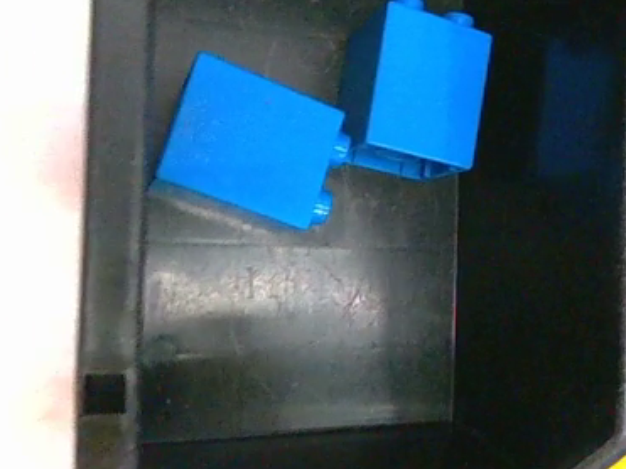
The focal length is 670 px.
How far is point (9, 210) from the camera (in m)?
0.171
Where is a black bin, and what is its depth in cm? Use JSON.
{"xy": [422, 366], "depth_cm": 21.4}
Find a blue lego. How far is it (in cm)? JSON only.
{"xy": [414, 76], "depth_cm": 17.5}
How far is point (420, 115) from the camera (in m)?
0.176
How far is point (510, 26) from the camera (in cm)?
19.0
